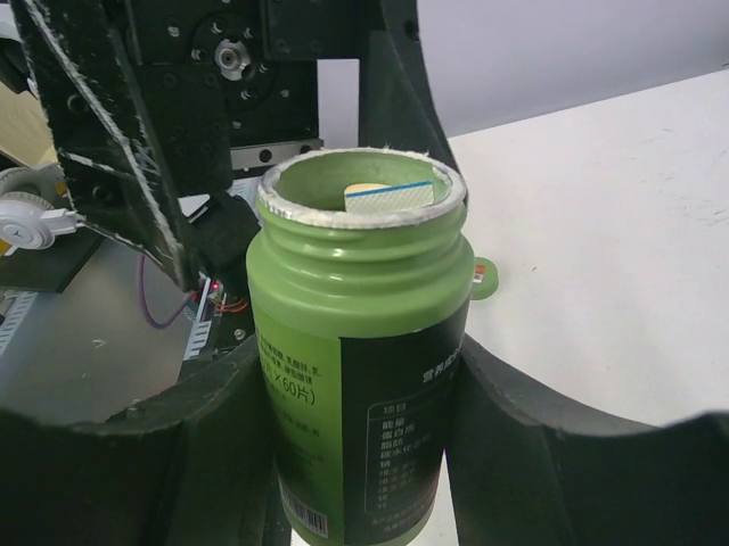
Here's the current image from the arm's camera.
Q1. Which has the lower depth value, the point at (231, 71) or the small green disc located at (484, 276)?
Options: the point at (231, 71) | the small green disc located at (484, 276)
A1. the point at (231, 71)

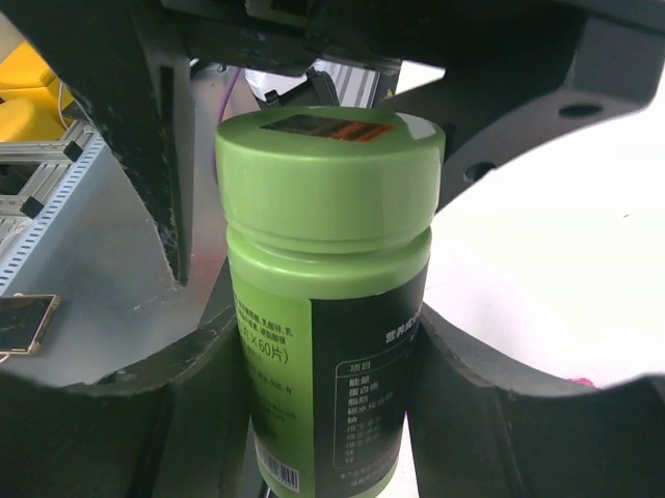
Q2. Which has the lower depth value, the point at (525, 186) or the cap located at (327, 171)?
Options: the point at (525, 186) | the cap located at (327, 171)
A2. the cap located at (327, 171)

